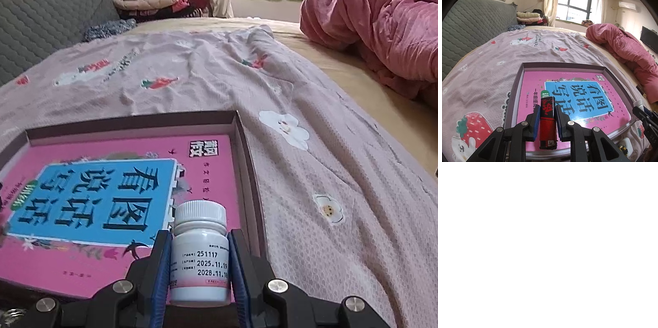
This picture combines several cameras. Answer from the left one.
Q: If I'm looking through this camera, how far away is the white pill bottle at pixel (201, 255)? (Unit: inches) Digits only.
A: 3.9
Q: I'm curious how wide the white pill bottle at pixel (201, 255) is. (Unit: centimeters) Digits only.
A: 2.4
